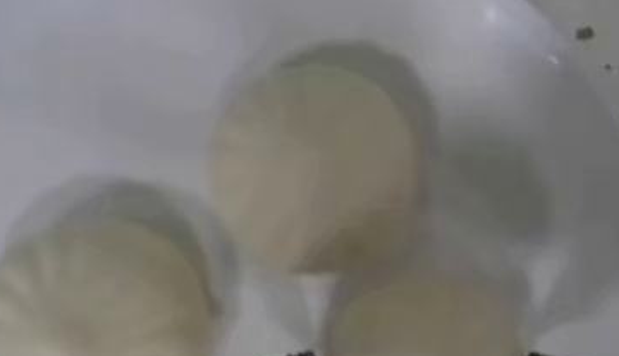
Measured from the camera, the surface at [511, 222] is 23.3 centimetres away.
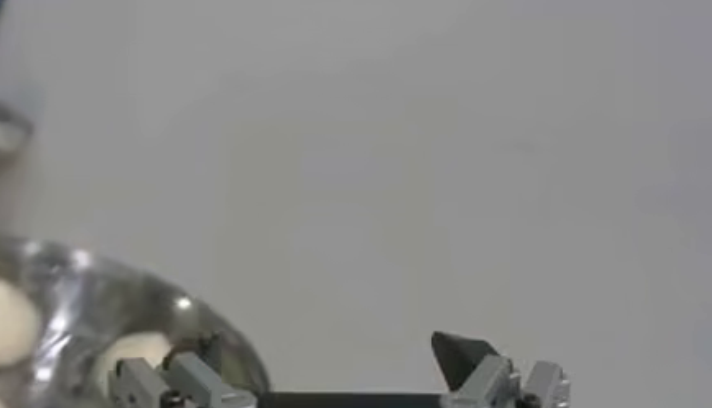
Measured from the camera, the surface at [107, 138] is 64.4 centimetres away.
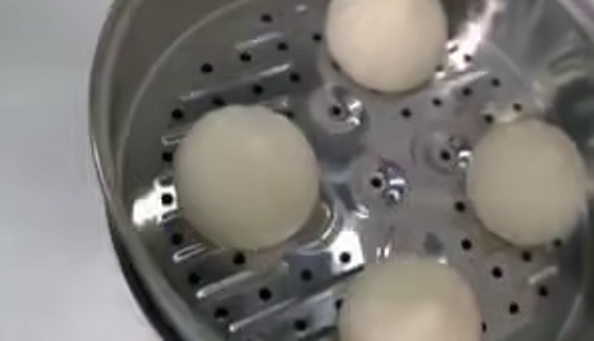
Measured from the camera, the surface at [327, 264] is 35.3 centimetres away.
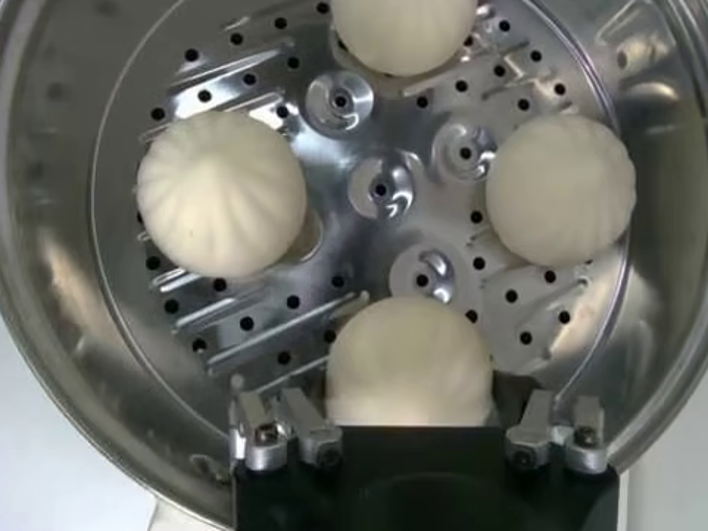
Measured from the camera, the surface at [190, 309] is 24.4 centimetres away.
